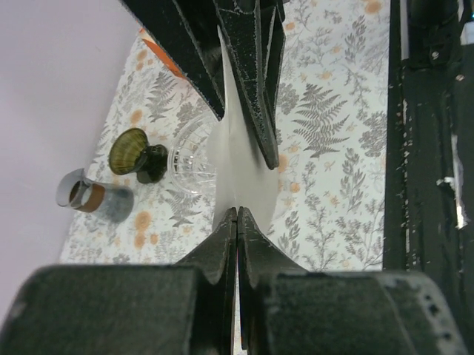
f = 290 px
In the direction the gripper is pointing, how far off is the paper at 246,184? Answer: 15 millimetres
